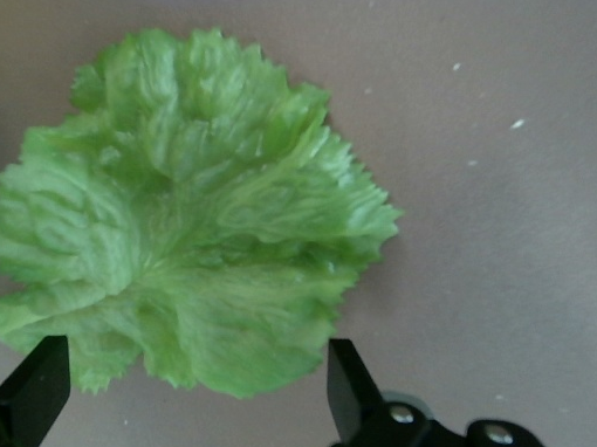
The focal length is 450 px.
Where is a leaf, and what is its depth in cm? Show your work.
Pixel: (191, 226)
Edges: (25, 137), (334, 318)
Span in pixels = √((334 − 25)² + (318 − 137)²) = 358 px
Real span ≈ 11.4 cm
Depth = focal length × real span ÷ span in pixels = 450 × 11.4 ÷ 358 = 14.3 cm
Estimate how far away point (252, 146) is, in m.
0.14
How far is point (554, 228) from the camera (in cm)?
13.0
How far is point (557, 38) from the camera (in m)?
0.12
